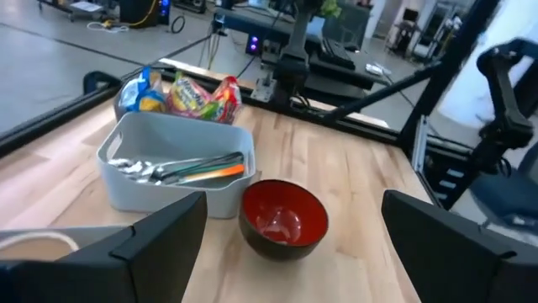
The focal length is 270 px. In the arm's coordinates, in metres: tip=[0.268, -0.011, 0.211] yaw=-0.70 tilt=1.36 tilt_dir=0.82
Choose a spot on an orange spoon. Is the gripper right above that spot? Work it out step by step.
Orange spoon: pixel (220, 172)
Going straight down, the gripper lands: below the image
Offset right in the image ~ -0.046 m
Offset up in the image ~ 0.263 m
Image right, in the arm's axes = (cos(yaw), sin(yaw)) = (cos(-0.70), sin(-0.70)) = (0.765, -0.644)
Image up, in the arm's axes = (-sin(yaw), cos(yaw)) = (0.644, 0.765)
Move = offset right * image right + offset up * image up = -0.046 * (0.765, -0.644) + 0.263 * (0.644, 0.765) = (0.134, 0.231) m
Target = tip + move = (0.268, -0.011) + (0.134, 0.231) = (0.402, 0.220) m
Length of the move = sqrt(0.134**2 + 0.231**2) = 0.267 m
Lined up (within 0.02 m)? 0.267 >= 0.02, so no
